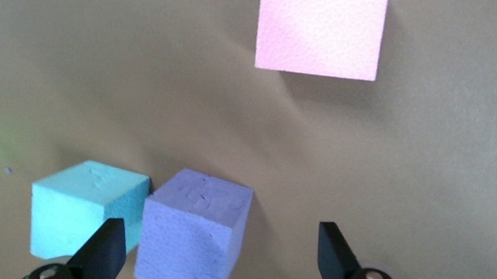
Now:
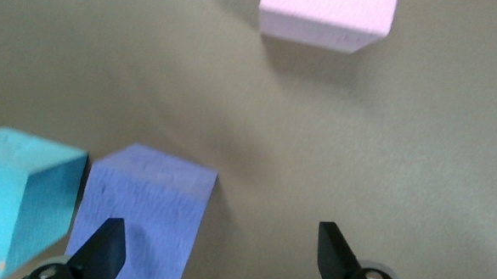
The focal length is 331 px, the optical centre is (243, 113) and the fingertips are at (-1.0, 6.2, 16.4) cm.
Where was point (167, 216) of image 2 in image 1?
[204, 238]
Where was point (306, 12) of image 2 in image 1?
[296, 67]
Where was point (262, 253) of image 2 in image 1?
[299, 255]
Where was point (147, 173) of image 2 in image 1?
[188, 202]
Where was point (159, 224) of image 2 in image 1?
[199, 244]
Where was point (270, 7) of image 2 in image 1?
[264, 66]
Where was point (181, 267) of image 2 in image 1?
[219, 277]
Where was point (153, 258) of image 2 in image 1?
[198, 269]
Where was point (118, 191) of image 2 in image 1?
[166, 218]
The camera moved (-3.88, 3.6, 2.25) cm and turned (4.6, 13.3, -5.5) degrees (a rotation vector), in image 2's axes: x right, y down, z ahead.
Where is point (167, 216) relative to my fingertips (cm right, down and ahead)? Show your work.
Same point in image 1: (204, 238)
Lens distortion: small
Without the rotation = (204, 238) rotated by (-4.6, -13.3, 5.5) degrees = (105, 270)
Parallax in x = 105 - 167 = -62 px
Pixels from centre = 105 - 243 = -138 px
Depth = (focal length × move right - pixels from centre × move ahead) / parallax = (331 × (-3.88) - (-138) × 2.25) / (-62) = (-1284.28 - (-310.5)) / (-62) = -973.78 / (-62) = 15.7 cm
Right of the camera = (x - centre x) × depth / focal length = (167 - 243) × 15.7 / 331 = -3.6 cm
Down from the camera = (y - centre y) × depth / focal length = (216 - 113) × 15.7 / 331 = 4.9 cm
Offset = (right, down, depth) - fingertips = (-3.6, 4.9, 15.7) - (-1.0, 6.2, 16.4) = (-2.6, -1.3, -0.7) cm
If I closed now, would that point be between the fingertips? maybe
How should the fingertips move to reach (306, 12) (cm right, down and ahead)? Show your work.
Same point in image 1: (296, 67)
Lens distortion: small
Without the rotation = (296, 67) rotated by (-4.6, -13.3, 5.5) degrees = (221, 96)
Parallax in x = 221 - 306 = -85 px
Pixels from centre = 221 - 243 = -22 px
Depth = (focal length × move right - pixels from centre × move ahead) / parallax = (331 × (-3.88) - (-22) × 2.25) / (-85) = (-1284.28 - (-49.5)) / (-85) = -1234.78 / (-85) = 14.5 cm
Right of the camera = (x - centre x) × depth / focal length = (306 - 243) × 14.5 / 331 = 2.8 cm
Down from the camera = (y - centre y) × depth / focal length = (12 - 113) × 14.5 / 331 = -4.4 cm
Offset = (right, down, depth) - fingertips = (2.8, -4.4, 14.5) - (-1.0, 6.2, 16.4) = (3.8, -10.6, -1.9) cm
If I closed now, would that point be between the fingertips? no
